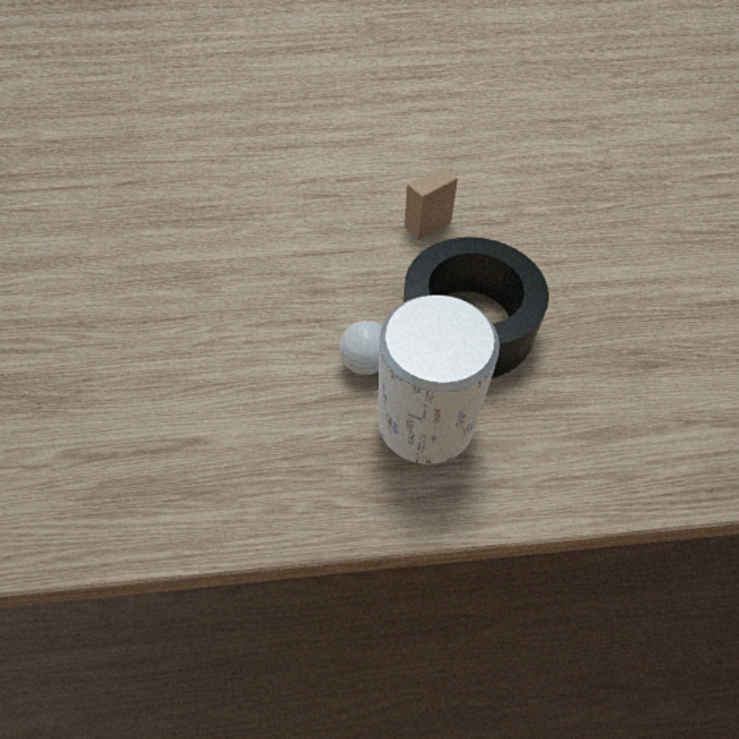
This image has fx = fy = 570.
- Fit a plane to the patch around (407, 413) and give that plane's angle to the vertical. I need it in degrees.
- 0 degrees.
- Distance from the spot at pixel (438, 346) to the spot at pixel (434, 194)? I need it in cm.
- 22.5 cm.
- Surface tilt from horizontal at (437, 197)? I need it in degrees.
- 89 degrees.
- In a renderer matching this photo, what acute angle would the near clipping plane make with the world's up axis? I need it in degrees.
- 56 degrees.
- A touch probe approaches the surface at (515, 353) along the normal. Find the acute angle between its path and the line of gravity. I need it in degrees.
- 89 degrees.
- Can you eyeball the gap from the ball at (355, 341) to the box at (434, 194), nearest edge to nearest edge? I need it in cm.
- 13.1 cm.
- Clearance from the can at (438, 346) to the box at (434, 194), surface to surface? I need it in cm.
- 16.2 cm.
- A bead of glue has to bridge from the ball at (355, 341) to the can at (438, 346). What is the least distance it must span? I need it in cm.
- 1.4 cm.
